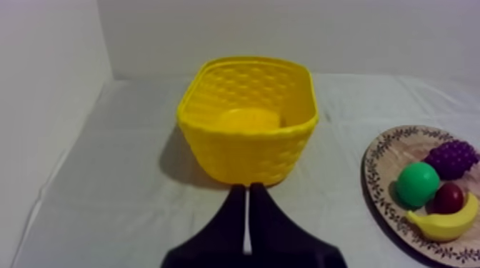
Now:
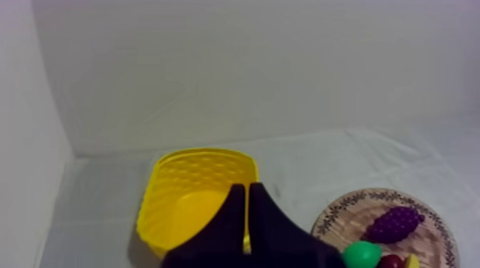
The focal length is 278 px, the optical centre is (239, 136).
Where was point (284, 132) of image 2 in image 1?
[334, 69]
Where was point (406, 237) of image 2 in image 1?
[461, 177]
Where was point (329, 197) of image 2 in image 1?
[381, 127]
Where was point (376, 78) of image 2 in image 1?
[426, 27]
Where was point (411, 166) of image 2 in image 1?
[460, 116]
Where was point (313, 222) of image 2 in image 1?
[367, 146]
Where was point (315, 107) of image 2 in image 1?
[366, 46]
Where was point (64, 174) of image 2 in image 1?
[100, 93]
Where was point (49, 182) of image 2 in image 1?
[83, 95]
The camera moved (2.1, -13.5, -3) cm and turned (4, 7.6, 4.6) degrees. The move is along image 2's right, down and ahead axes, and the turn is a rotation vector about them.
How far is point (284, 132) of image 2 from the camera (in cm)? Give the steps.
Match in image 1: (334, 69)
Lens distortion: too large to triangulate
Estimated depth ≈ 76.3 cm
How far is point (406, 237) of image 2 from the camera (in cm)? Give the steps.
Match in image 1: (461, 177)
Lens distortion: too large to triangulate
Estimated depth ≈ 46.5 cm
